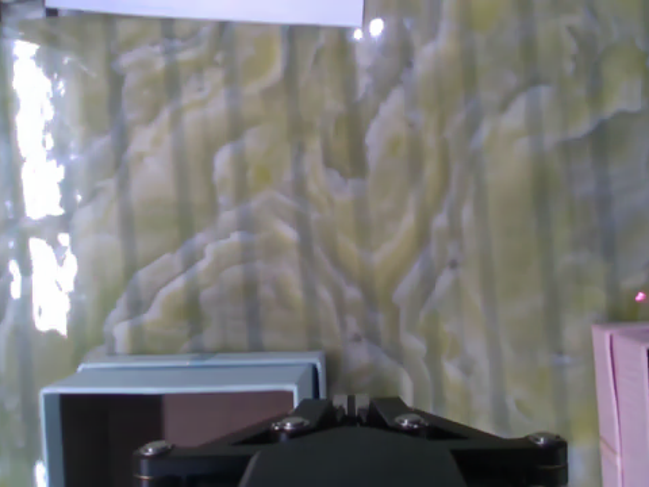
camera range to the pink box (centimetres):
35
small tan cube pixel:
Not in this picture
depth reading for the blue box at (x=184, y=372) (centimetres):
38
